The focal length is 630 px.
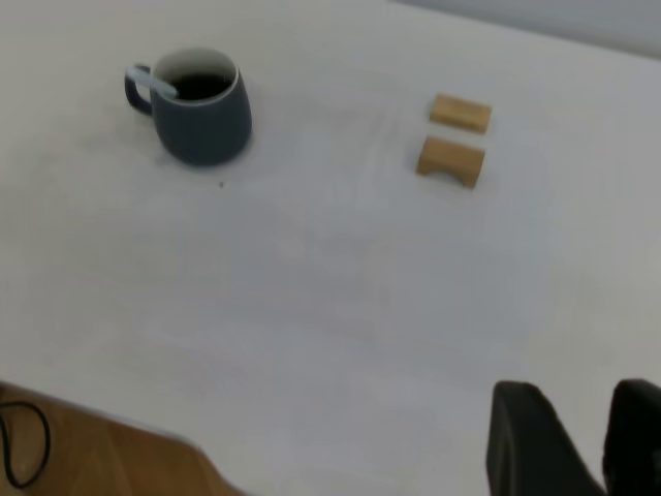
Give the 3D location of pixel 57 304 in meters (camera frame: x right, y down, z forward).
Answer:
(-0.228, 0.043, 0.541)

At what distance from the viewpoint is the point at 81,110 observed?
660 mm

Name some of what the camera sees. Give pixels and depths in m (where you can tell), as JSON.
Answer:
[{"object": "cable", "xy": [48, 444]}, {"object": "cup", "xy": [201, 125], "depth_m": 0.576}, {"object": "flat block", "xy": [461, 112], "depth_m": 0.670}]

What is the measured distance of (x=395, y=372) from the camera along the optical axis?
0.519 m

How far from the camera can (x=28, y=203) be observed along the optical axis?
595mm

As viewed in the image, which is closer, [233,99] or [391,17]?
[233,99]

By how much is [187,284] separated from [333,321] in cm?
13.3

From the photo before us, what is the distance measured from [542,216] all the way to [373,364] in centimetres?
23.1

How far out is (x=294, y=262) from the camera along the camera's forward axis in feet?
1.876

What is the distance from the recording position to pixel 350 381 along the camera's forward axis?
51.3 centimetres

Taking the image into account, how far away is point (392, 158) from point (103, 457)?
96.7 cm

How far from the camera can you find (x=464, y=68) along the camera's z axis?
0.719 m

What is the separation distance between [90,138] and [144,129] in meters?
0.053

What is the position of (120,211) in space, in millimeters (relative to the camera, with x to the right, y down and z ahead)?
(-193, -40, 594)

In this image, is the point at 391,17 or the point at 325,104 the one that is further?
the point at 391,17

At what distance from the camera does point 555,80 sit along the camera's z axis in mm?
714

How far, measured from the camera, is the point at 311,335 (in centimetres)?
53.4

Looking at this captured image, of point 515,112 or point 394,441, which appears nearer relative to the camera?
point 394,441
